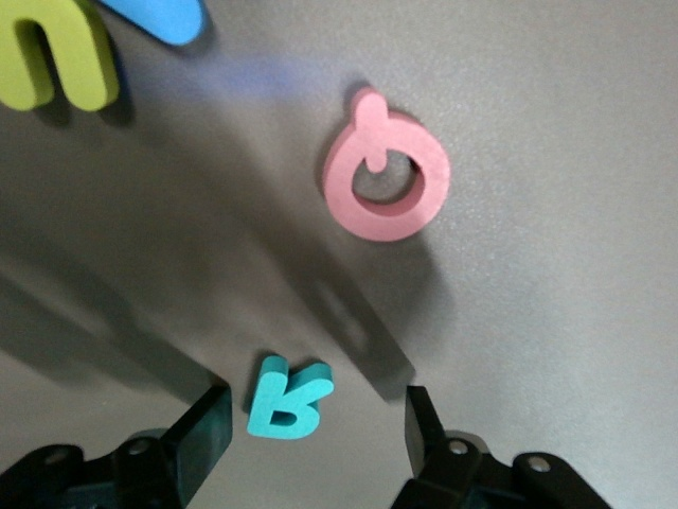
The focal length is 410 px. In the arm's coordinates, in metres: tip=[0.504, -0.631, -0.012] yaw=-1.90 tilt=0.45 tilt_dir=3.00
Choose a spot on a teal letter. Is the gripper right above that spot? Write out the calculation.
Teal letter: at (288, 399)
Spot straight below the gripper: (316, 414)
Gap right in the picture ~ -0.009 m
Gap up in the picture ~ 0.024 m
Picture right, in the arm's axes = (cos(yaw), sin(yaw)) = (cos(-1.90), sin(-1.90)) = (-0.323, -0.946)
Picture up, in the arm's axes = (-sin(yaw), cos(yaw)) = (0.946, -0.323)
Move = gap right * picture right + gap up * picture up = -0.009 * (-0.323, -0.946) + 0.024 * (0.946, -0.323) = (0.026, 0.001) m
Goal = tip + move = (0.504, -0.631) + (0.026, 0.001) = (0.530, -0.630) m
Distance to move = sqrt(0.026**2 + 0.001**2) = 0.026 m
Lined up (within 0.02 m)? 0.026 >= 0.02, so no
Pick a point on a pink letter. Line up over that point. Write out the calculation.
Pink letter: at (387, 178)
Spot straight below the gripper: (316, 414)
Gap right in the picture ~ 0.024 m
Gap up in the picture ~ 0.099 m
Picture right, in the arm's axes = (cos(yaw), sin(yaw)) = (cos(-1.90), sin(-1.90)) = (-0.323, -0.946)
Picture up, in the arm's axes = (-sin(yaw), cos(yaw)) = (0.946, -0.323)
Move = gap right * picture right + gap up * picture up = 0.024 * (-0.323, -0.946) + 0.099 * (0.946, -0.323) = (0.086, -0.055) m
Goal = tip + move = (0.504, -0.631) + (0.086, -0.055) = (0.590, -0.686) m
Distance to move = sqrt(0.086**2 + (-0.055)**2) = 0.102 m
Already lined up (within 0.02 m)? 0.102 >= 0.02, so no
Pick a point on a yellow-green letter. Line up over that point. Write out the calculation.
Yellow-green letter: at (56, 58)
Spot straight below the gripper: (316, 414)
Gap right in the picture ~ -0.048 m
Gap up in the picture ~ 0.131 m
Picture right, in the arm's axes = (cos(yaw), sin(yaw)) = (cos(-1.90), sin(-1.90)) = (-0.323, -0.946)
Picture up, in the arm's axes = (-sin(yaw), cos(yaw)) = (0.946, -0.323)
Move = gap right * picture right + gap up * picture up = -0.048 * (-0.323, -0.946) + 0.131 * (0.946, -0.323) = (0.139, 0.003) m
Goal = tip + move = (0.504, -0.631) + (0.139, 0.003) = (0.643, -0.628) m
Distance to move = sqrt(0.139**2 + 0.003**2) = 0.139 m
Already lined up (within 0.02 m)? 0.139 >= 0.02, so no
